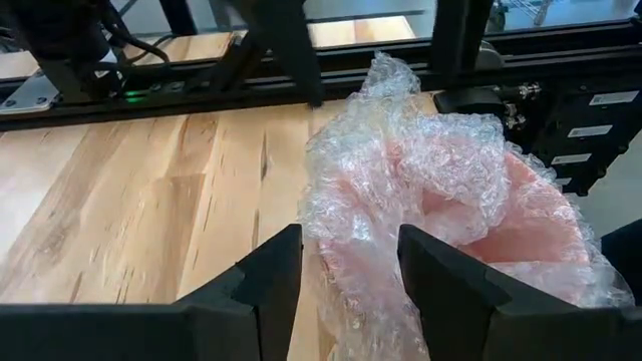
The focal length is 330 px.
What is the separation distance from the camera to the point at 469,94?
0.317 metres

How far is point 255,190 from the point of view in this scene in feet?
0.843

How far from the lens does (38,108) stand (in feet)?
1.073

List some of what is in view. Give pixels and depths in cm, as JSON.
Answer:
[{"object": "crumpled wad", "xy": [440, 210], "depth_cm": 13.8}]

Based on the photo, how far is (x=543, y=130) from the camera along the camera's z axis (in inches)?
14.27

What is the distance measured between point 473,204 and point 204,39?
442 mm

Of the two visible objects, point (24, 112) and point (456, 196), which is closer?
point (456, 196)

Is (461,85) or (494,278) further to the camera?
(461,85)

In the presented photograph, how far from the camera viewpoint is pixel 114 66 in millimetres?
329

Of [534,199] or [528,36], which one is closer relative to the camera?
[534,199]

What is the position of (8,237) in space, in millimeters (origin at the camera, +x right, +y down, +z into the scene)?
(-236, 41, 241)

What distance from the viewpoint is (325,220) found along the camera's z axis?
129 millimetres

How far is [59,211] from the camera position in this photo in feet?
0.841

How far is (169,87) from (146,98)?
0.025 metres

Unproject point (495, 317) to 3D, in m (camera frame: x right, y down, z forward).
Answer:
(0.030, 0.024, 0.057)

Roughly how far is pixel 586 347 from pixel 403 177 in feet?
0.333

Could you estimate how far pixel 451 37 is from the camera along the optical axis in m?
0.290

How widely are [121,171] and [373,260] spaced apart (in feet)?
0.827
